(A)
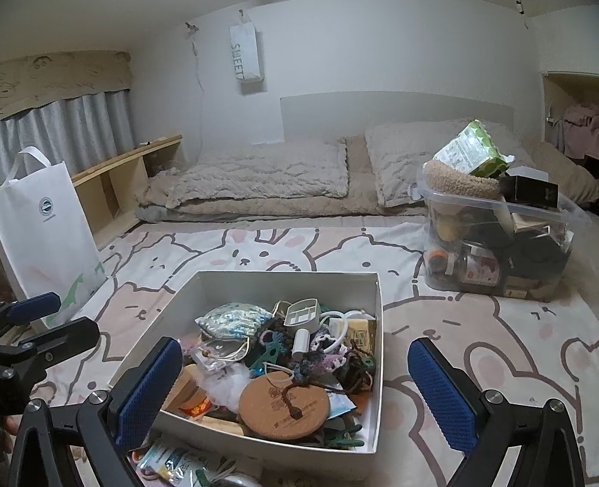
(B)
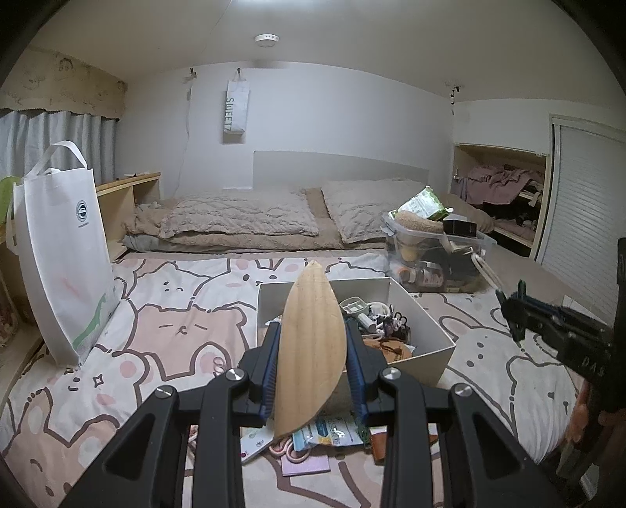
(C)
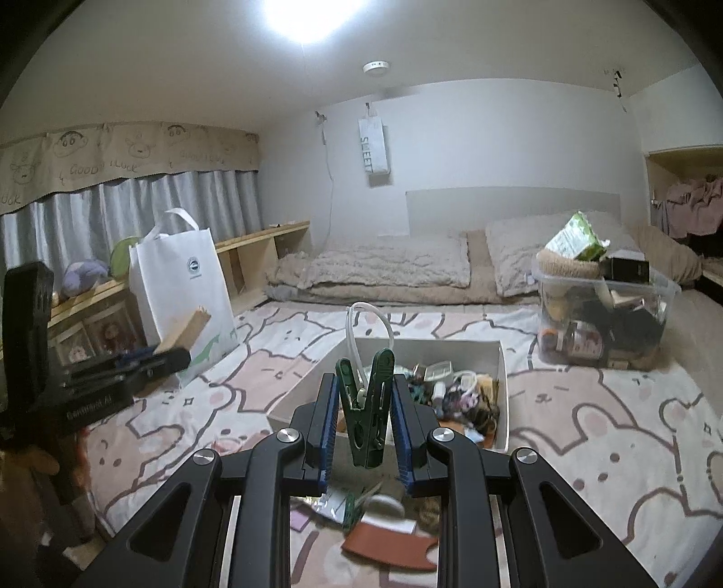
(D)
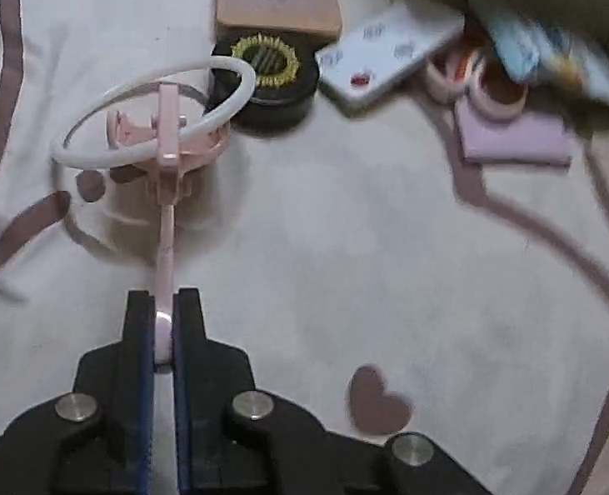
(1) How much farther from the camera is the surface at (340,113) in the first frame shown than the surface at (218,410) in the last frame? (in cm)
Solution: 102.1
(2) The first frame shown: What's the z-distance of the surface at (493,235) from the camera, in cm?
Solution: 39.5
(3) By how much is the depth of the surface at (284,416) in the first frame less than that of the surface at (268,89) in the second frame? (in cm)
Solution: 81.9
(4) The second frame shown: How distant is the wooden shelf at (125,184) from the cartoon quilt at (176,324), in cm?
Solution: 72.8
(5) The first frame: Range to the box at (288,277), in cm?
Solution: 41.2
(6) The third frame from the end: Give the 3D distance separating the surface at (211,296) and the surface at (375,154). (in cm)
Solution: 125.7
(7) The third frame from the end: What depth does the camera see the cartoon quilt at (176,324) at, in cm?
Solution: 49.8
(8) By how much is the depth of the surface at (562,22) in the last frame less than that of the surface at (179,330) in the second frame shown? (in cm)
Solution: 23.0
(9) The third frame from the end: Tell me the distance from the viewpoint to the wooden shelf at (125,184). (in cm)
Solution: 75.5
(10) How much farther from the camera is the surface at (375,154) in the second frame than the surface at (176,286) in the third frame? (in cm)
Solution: 77.3
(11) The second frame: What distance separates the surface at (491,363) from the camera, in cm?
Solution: 40.1
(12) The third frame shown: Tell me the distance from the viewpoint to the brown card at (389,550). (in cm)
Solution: 22.3
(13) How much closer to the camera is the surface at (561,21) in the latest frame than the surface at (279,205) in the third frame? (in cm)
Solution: 128.2
